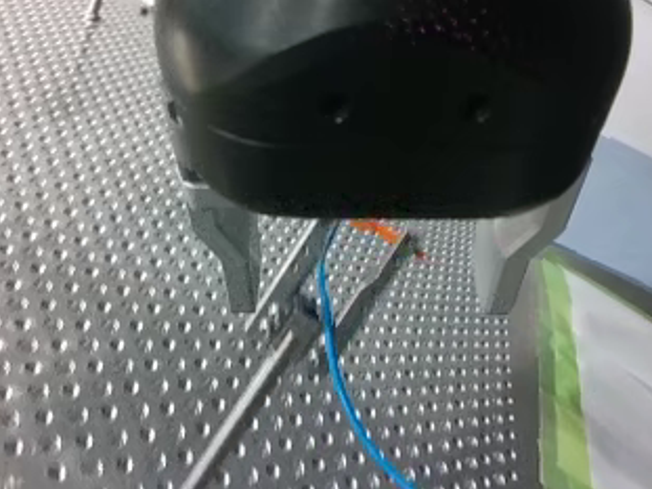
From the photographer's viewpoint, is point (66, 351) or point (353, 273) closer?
point (66, 351)

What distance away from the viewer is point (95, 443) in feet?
0.89

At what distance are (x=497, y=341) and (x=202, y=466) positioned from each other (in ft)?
1.16

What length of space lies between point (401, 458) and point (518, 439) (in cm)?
11.6

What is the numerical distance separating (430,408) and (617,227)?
2.172 feet

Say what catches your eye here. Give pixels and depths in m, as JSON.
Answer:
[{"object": "thin metal post", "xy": [277, 355], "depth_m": 0.214}]

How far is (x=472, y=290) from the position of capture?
0.60m

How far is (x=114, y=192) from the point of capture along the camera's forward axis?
1.431ft

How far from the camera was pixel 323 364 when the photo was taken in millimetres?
394

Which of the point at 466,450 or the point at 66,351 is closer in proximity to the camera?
the point at 66,351

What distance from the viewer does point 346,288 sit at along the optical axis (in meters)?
0.48

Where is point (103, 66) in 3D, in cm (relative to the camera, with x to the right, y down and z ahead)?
(-20.8, -16.6, 60.2)

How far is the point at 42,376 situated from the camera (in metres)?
0.29

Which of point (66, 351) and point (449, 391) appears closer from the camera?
point (66, 351)

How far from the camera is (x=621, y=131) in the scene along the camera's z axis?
1.36m

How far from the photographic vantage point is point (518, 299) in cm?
63.6

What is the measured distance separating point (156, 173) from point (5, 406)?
0.830 feet

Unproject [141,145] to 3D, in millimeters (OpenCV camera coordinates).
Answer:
(-146, -78, 508)
